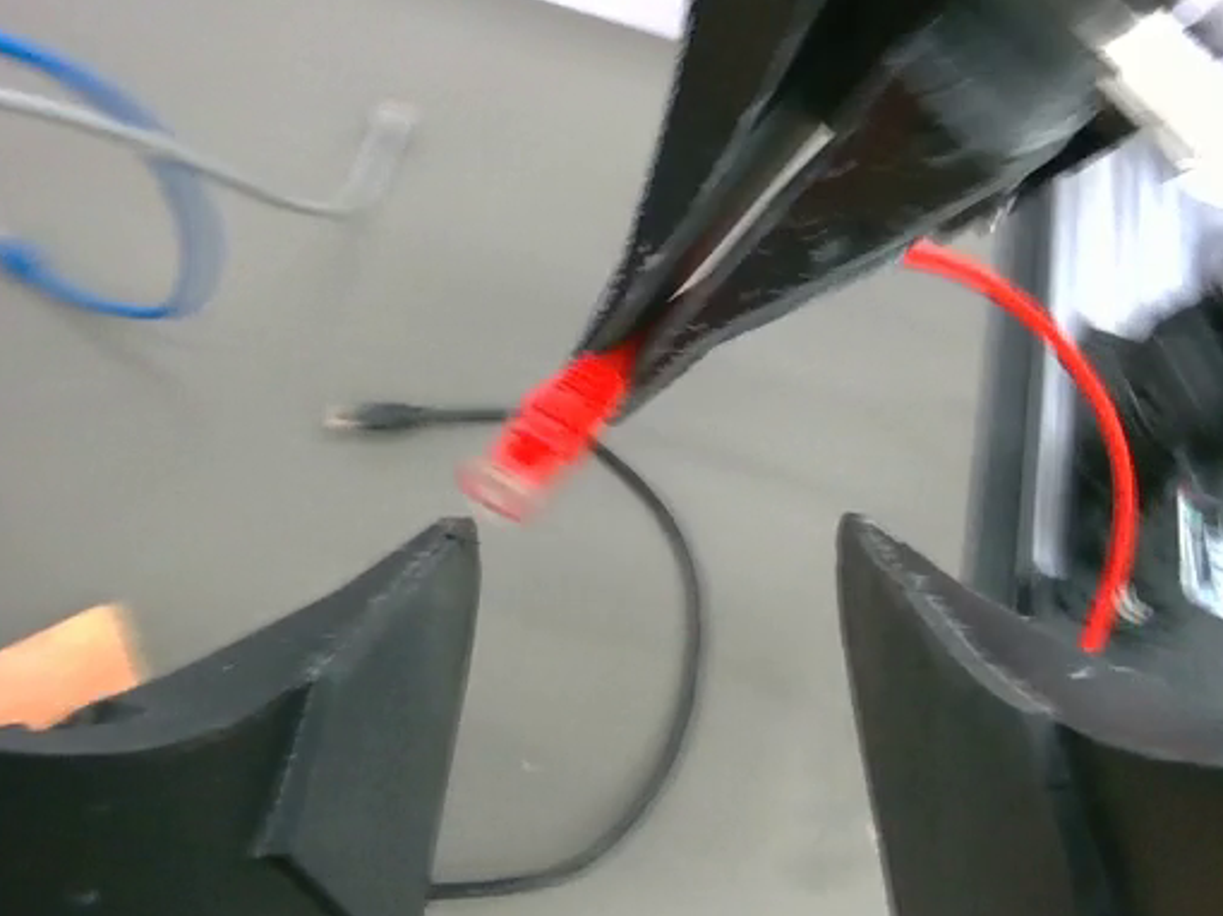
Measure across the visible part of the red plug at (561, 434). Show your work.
Real size ≈ 1.5 cm
Edges: (524, 402), (584, 454)
Apparent size = √((584 − 524)² + (454 − 402)²) = 79 px
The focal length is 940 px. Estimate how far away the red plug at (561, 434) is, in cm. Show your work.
Depth = focal length × real size ÷ apparent size = 940 × 1.5 ÷ 79 = 17.8 cm
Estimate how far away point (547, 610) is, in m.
0.470
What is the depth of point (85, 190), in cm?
55.3
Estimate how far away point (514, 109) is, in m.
0.634
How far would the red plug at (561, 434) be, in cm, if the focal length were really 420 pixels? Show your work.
Depth = focal length × real size ÷ apparent size = 420 × 1.5 ÷ 79 = 8.0 cm
